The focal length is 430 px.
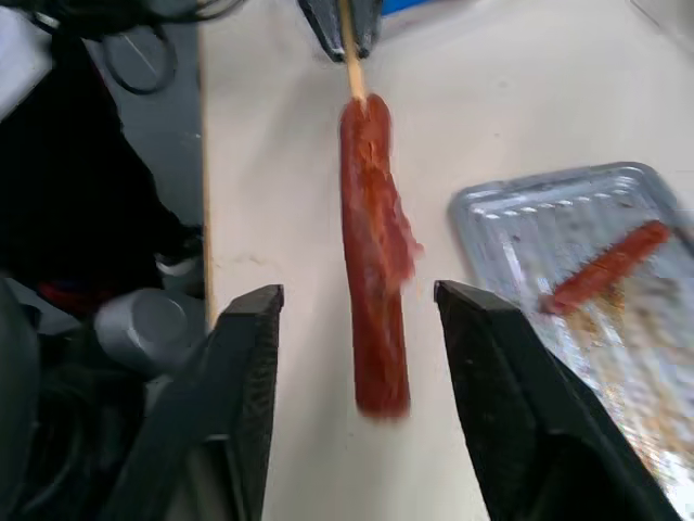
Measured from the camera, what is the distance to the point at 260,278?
307mm

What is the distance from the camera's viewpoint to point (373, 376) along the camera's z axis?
3.60 inches

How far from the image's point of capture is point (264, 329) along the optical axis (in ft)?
0.27

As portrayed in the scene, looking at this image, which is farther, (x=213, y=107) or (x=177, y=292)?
(x=177, y=292)

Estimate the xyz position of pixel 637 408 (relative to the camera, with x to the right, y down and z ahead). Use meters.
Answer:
(0.155, 0.078, 0.220)

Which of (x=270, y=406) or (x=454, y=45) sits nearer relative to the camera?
(x=270, y=406)

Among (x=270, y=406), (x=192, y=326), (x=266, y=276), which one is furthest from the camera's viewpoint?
(x=192, y=326)

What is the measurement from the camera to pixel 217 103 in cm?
40.1

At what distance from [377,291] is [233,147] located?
31.6cm

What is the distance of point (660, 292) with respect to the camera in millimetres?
246

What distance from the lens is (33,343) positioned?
0.30 meters

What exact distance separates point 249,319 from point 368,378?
30 millimetres

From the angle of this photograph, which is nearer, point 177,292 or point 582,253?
point 582,253

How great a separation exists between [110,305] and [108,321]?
0.02 meters

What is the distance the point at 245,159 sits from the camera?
0.36 metres

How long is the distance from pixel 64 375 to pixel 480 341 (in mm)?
390

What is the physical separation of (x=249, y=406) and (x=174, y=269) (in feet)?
3.45

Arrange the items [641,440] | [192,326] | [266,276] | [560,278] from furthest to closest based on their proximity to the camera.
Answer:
1. [192,326]
2. [266,276]
3. [560,278]
4. [641,440]

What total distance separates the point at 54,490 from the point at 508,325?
350 millimetres

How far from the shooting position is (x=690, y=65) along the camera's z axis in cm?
32.3

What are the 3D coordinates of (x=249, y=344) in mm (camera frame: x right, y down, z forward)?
(-15, 14, 70)

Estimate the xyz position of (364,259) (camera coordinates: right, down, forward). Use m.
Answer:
(0.005, 0.000, 0.091)

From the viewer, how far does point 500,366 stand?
0.216 feet
